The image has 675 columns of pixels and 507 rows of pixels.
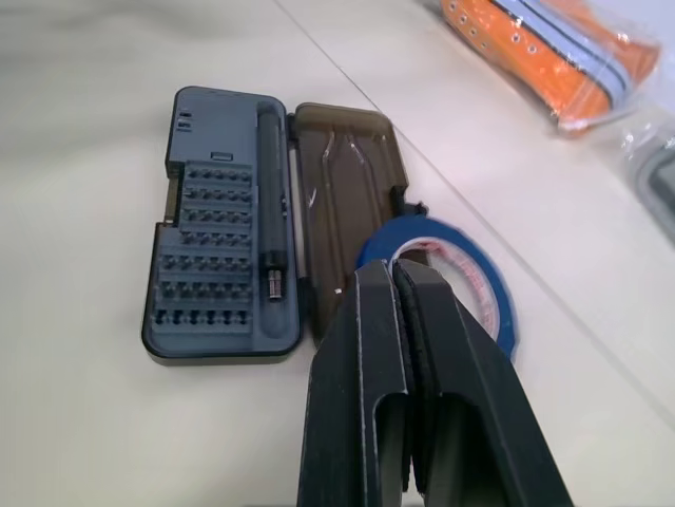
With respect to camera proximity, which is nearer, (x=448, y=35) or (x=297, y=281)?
(x=297, y=281)

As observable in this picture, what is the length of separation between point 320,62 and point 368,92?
0.188 feet

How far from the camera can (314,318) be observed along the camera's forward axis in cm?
24.0

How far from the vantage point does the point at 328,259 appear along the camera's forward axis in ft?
0.858

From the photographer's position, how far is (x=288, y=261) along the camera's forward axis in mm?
246

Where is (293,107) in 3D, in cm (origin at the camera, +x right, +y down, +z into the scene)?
(-3.2, -12.3, 35.1)

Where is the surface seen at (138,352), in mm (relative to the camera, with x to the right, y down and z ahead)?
(-96, 49, 206)

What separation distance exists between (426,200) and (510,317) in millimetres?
111

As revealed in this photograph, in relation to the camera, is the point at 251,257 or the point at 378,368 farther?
the point at 251,257

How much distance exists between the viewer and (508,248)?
33.1cm

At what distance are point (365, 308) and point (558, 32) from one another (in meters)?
0.487

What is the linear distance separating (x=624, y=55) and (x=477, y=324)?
532 millimetres

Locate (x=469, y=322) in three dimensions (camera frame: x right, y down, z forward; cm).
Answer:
(2.3, 1.2, 7.0)

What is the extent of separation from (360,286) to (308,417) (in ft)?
0.087

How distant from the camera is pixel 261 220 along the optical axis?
0.837ft

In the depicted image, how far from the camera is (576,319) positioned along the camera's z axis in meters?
0.311

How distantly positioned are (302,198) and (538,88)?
1.043ft

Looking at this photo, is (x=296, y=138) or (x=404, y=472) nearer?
(x=404, y=472)

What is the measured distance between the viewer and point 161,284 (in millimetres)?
215

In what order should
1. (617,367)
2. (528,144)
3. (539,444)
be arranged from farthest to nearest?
(528,144), (617,367), (539,444)

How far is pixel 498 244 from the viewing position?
0.329 metres

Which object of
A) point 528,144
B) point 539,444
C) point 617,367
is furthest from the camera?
point 528,144

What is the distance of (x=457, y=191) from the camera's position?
353 mm
